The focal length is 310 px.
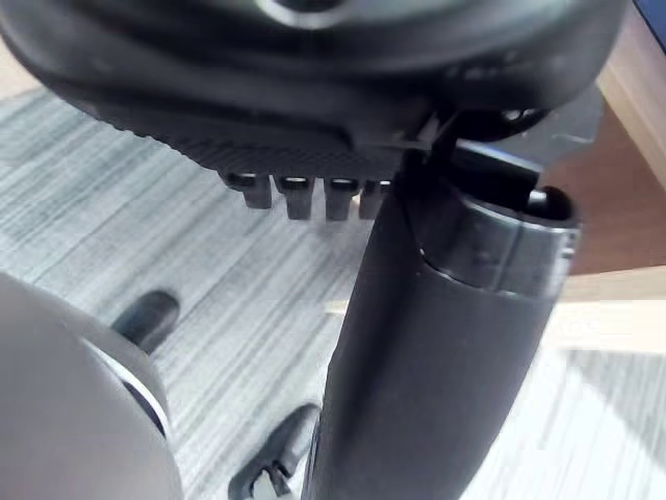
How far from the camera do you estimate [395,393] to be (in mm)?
46

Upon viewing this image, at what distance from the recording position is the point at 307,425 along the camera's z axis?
0.541 metres

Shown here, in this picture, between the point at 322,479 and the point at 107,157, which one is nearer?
the point at 322,479

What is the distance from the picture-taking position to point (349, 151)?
0.206ft

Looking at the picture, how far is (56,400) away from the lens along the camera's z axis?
0.441 ft

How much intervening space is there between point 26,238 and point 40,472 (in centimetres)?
49.4

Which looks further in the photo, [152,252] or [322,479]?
[152,252]

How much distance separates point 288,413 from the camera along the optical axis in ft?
1.816

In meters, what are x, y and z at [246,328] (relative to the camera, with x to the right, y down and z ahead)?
(-0.173, 0.110, 0.542)

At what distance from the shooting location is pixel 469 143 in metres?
0.047

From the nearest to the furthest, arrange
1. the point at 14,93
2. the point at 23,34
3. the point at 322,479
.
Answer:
the point at 23,34 < the point at 322,479 < the point at 14,93

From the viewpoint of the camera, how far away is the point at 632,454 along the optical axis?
926mm

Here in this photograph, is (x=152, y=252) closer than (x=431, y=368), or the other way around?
(x=431, y=368)

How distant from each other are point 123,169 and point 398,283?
0.604m

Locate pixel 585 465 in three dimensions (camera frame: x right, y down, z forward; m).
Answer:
(0.653, 0.541, 0.831)

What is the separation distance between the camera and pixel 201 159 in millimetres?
82

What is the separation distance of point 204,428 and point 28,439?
1.469 feet

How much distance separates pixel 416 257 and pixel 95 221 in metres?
0.590

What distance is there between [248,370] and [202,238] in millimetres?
240

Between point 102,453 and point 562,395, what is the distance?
100.9 cm

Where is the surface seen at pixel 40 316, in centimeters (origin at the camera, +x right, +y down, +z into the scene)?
(-16.0, 2.7, 16.2)

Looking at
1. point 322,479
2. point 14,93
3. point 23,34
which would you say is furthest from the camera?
point 14,93

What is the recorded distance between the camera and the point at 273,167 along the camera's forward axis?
0.277 ft
